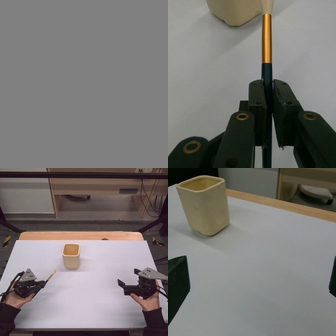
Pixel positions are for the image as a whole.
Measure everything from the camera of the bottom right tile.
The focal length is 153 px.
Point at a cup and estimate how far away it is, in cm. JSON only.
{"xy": [204, 205], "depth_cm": 29.6}
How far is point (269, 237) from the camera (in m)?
0.343
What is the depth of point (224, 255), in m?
0.307
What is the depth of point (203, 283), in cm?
25.9
